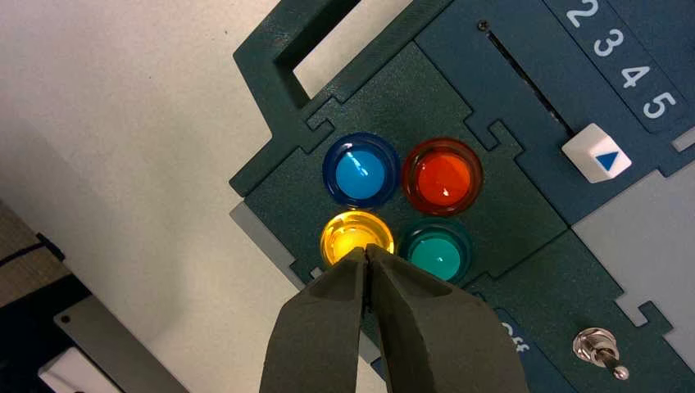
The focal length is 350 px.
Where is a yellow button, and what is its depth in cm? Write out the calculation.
Pixel: (356, 228)
Edge pixels: (320, 242), (388, 228)
Size in the image = √((388 - 320)² + (242 - 228)²) = 69 px
Actual size ≈ 3.0 cm
Distance = focal length · actual size / size in the image = 350 · 3.0 / 69 = 15.2 cm
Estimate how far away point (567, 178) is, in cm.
13.8
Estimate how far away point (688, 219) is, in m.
0.135
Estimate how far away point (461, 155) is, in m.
0.136
